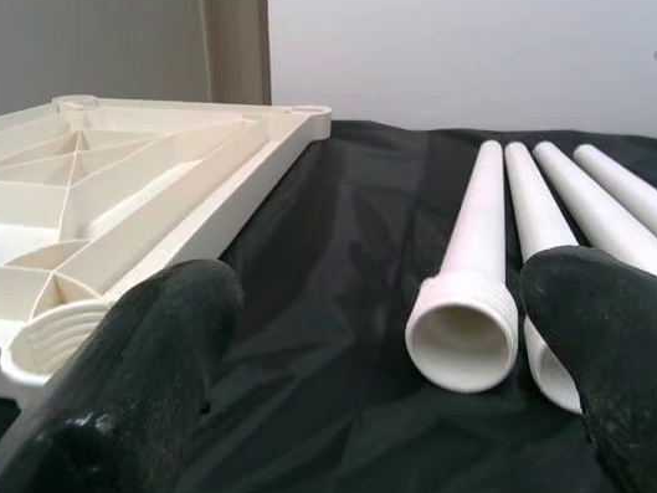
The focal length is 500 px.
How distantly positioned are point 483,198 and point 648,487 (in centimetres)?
27.7

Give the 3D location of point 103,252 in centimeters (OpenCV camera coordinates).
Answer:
(-10.2, 0.3, 23.0)

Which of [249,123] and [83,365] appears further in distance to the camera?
[249,123]

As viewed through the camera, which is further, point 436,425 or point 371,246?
point 371,246

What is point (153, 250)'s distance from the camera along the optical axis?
0.260 metres

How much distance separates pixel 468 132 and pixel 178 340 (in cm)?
60.1

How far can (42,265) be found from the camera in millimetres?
233

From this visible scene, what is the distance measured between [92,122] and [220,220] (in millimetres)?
293

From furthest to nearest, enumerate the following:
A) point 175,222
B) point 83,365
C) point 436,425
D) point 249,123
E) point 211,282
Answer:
point 249,123 → point 175,222 → point 436,425 → point 211,282 → point 83,365

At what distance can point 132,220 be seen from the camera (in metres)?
0.253

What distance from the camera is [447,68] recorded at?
63.8 centimetres

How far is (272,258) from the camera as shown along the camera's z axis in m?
0.318

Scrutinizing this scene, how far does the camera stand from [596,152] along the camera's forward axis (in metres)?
0.468

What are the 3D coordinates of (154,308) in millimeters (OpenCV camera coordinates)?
(-25, 9, 73)

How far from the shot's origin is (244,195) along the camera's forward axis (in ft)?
1.099

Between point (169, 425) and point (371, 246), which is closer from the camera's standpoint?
point (169, 425)

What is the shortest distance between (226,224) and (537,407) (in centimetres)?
20.0

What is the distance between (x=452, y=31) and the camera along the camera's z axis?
0.623 metres

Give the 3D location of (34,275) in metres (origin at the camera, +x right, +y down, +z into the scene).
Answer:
(-0.114, 0.011, 0.198)

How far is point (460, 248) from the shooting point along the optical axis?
0.827 ft

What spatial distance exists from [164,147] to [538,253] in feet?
1.279

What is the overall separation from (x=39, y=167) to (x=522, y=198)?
1.166ft

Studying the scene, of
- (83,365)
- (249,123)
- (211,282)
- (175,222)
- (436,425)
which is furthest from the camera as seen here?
(249,123)
